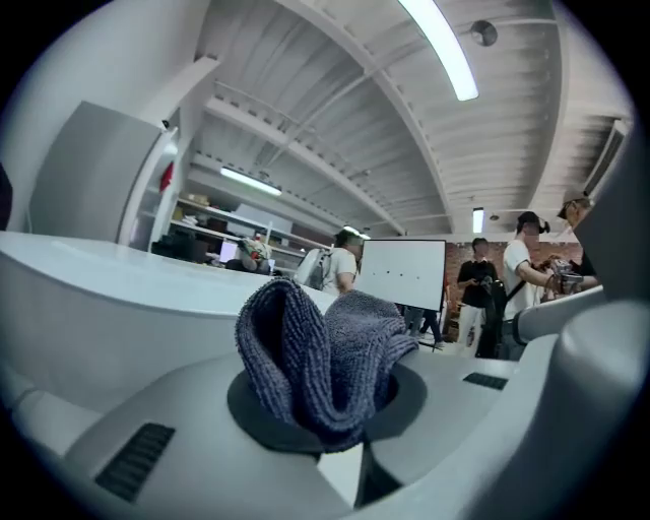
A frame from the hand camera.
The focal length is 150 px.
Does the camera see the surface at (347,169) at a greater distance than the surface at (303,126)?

yes

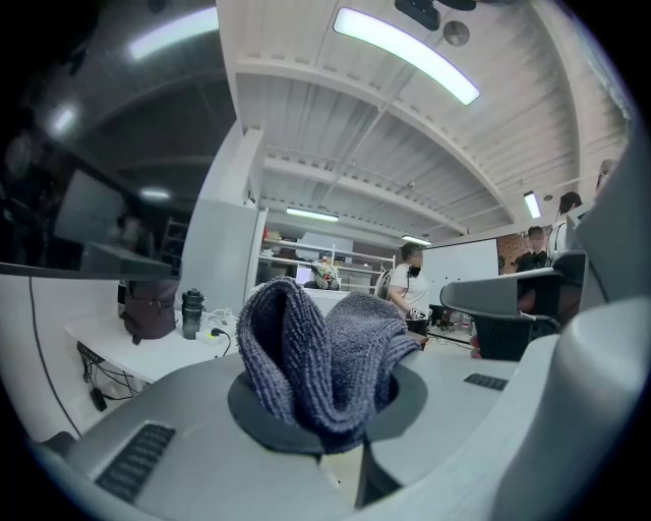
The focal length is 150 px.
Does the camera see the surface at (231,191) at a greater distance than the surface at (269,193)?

no

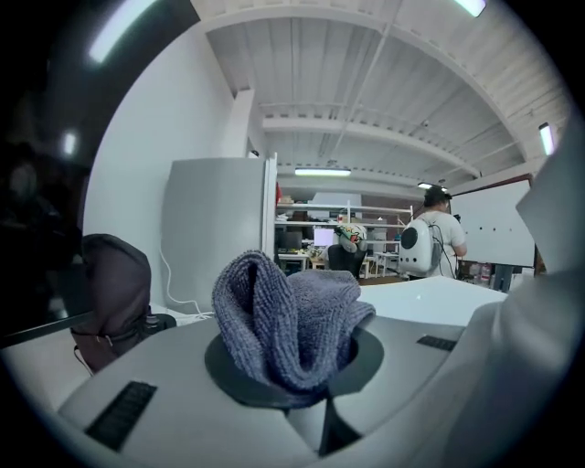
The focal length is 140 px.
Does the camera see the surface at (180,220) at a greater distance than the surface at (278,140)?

no

